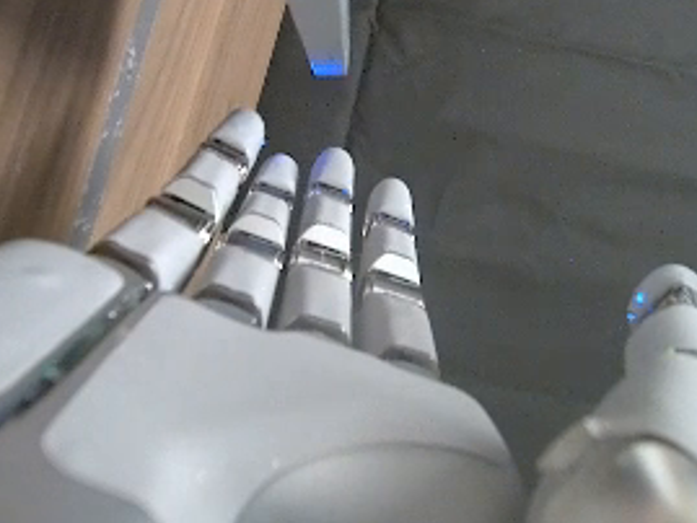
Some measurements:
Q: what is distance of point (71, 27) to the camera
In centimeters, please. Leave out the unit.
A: 20.8
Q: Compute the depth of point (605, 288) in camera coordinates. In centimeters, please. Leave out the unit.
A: 52.1
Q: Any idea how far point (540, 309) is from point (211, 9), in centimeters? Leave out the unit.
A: 35.9
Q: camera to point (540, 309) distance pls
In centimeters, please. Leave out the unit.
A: 51.8
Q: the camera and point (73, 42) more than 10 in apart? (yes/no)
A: No
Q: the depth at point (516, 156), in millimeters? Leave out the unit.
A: 513
